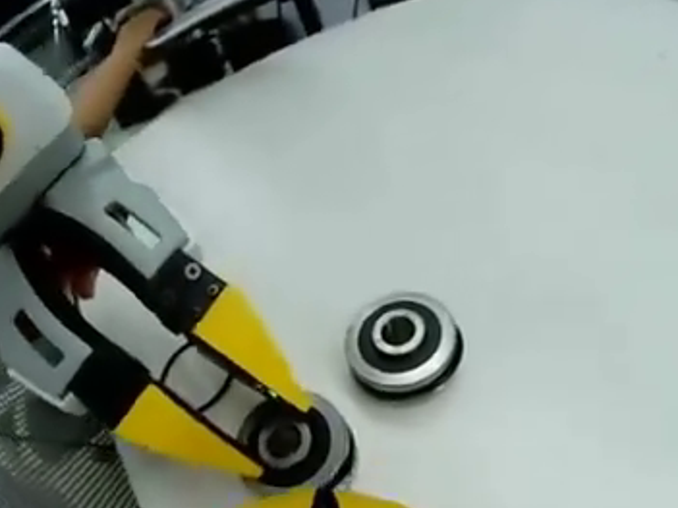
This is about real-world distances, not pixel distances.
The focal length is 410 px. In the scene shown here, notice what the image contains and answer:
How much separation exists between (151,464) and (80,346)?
0.078 m

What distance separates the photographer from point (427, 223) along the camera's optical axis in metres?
0.213

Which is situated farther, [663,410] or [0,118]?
[663,410]

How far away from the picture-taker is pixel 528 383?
0.137m

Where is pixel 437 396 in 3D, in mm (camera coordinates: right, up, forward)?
(38, -54, 144)

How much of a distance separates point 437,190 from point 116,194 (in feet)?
0.558

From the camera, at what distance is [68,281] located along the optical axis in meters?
0.151

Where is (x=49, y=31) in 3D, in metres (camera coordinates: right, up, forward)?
(-2.945, 2.402, 2.972)

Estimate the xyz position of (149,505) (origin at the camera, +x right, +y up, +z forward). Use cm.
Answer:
(-8.2, -10.7, 13.8)

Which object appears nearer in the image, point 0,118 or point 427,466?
point 0,118

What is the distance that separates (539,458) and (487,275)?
0.087m

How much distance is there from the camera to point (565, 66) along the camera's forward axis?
0.320m

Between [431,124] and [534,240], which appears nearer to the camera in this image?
[534,240]

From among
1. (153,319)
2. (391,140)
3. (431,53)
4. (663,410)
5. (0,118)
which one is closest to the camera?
(0,118)

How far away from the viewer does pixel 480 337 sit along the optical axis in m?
0.157

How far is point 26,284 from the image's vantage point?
11.1 centimetres

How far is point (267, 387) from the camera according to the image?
12.7 centimetres

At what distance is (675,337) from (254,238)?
232mm

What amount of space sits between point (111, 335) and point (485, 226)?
227mm

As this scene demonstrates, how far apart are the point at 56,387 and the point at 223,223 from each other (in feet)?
0.579

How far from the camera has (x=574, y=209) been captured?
0.192m

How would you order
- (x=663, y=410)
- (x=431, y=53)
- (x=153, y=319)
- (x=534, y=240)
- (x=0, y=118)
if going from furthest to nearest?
(x=431, y=53)
(x=153, y=319)
(x=534, y=240)
(x=663, y=410)
(x=0, y=118)

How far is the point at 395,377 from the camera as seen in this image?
13.5 cm
